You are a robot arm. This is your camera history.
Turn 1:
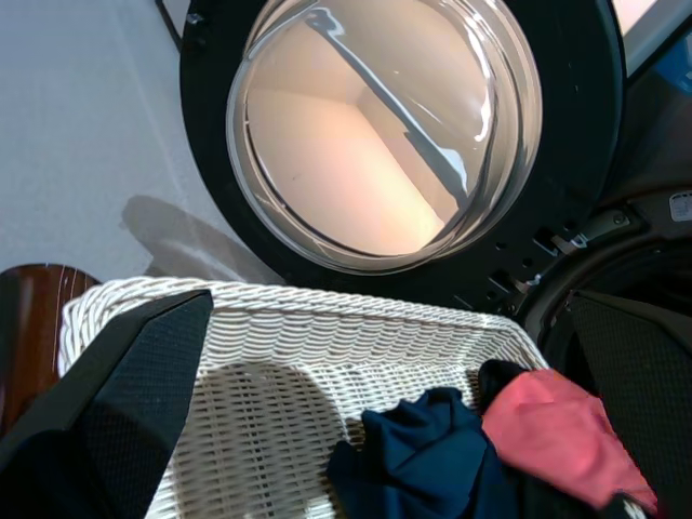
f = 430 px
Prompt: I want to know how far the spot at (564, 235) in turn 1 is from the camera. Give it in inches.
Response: 16.1in

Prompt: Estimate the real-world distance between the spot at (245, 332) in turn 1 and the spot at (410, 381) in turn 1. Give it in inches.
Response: 7.4in

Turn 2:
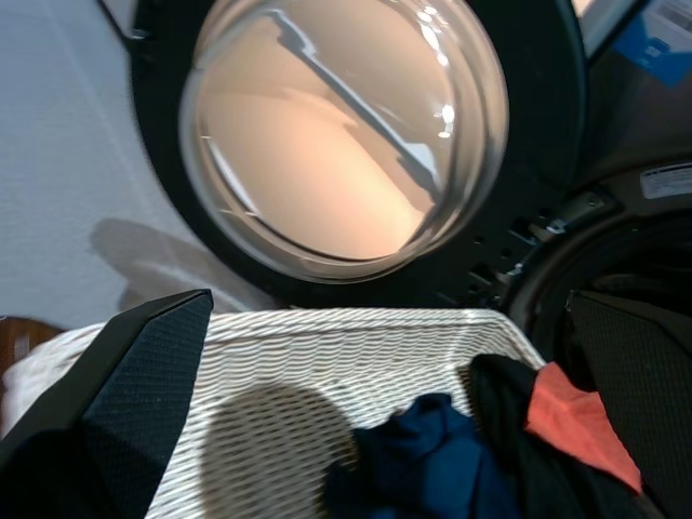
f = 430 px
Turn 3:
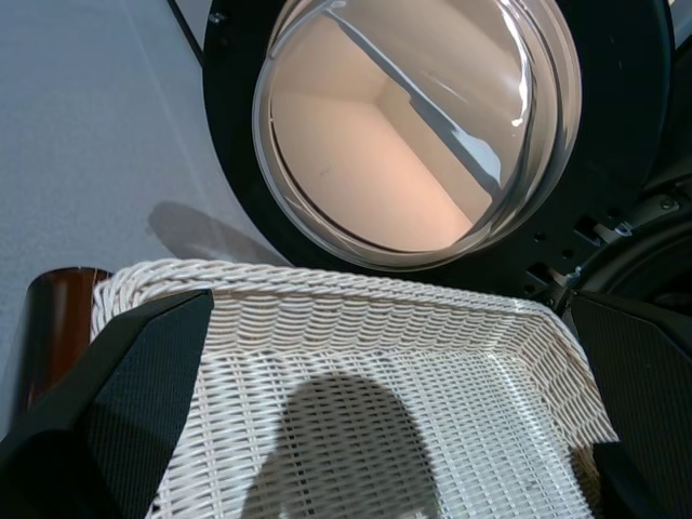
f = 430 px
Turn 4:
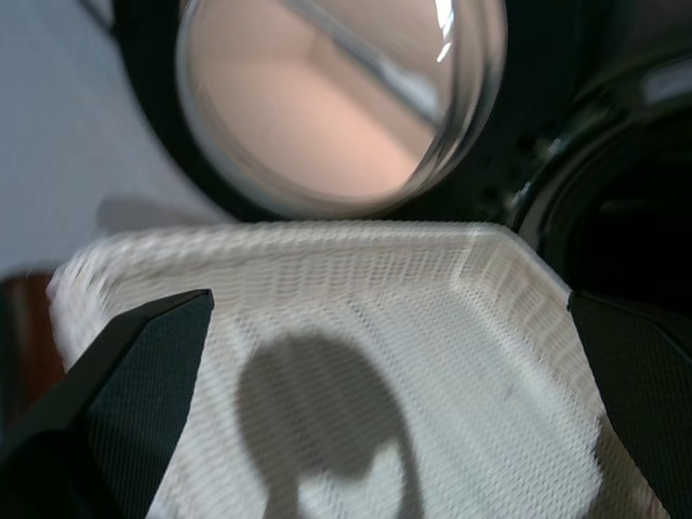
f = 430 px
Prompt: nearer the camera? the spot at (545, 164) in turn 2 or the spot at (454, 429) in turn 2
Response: the spot at (454, 429) in turn 2

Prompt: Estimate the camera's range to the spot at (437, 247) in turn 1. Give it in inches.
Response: 17.6in

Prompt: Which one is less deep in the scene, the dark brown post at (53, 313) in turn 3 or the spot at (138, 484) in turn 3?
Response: the spot at (138, 484) in turn 3

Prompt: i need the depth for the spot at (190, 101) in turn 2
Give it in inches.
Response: 14.1in

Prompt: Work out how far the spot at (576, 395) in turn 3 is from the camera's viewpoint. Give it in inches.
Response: 17.5in

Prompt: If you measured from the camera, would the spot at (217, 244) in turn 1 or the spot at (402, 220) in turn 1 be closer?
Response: the spot at (402, 220) in turn 1

